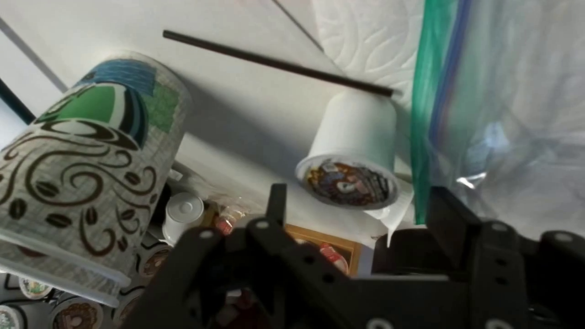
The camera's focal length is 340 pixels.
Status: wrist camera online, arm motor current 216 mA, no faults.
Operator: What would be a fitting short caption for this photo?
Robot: Coffee supplies on a white surface
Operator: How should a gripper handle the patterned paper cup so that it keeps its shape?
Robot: Grip it gently around the sides so the paper doesn't crumple.
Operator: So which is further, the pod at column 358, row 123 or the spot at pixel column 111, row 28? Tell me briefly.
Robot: That would be the spot at pixel column 111, row 28.
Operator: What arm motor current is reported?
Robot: 216 mA
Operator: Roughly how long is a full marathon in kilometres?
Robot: About 42 kilometres
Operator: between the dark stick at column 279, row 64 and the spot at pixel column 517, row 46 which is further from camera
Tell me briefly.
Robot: The dark stick at column 279, row 64 is more distant.
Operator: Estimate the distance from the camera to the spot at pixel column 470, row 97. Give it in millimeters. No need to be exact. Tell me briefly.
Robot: Around 150 mm.
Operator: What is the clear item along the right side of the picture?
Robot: A plastic zip bag
